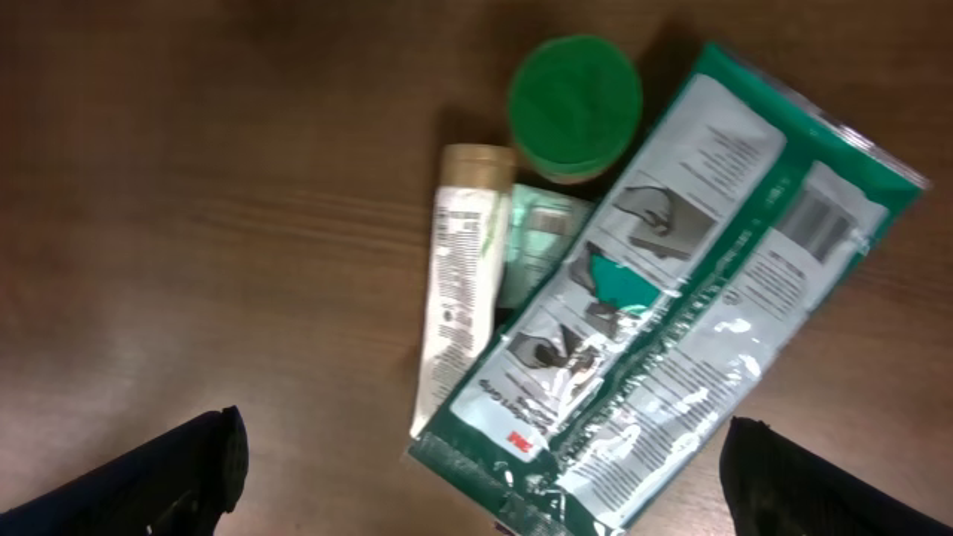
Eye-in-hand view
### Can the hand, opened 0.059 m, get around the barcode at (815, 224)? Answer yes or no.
Yes.

